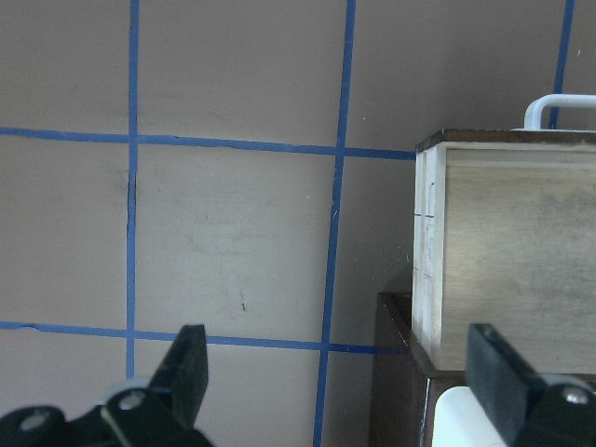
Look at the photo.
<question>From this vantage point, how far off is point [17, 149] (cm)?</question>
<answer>50.4 centimeters</answer>
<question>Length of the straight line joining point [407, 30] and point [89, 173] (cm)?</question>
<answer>39.8 centimeters</answer>
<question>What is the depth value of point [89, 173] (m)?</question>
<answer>0.507 meters</answer>
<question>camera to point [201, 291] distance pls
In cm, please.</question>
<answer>52.6 centimeters</answer>
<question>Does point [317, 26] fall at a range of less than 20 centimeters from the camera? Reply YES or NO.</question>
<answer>NO</answer>
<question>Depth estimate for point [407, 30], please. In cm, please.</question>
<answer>48.3 centimeters</answer>
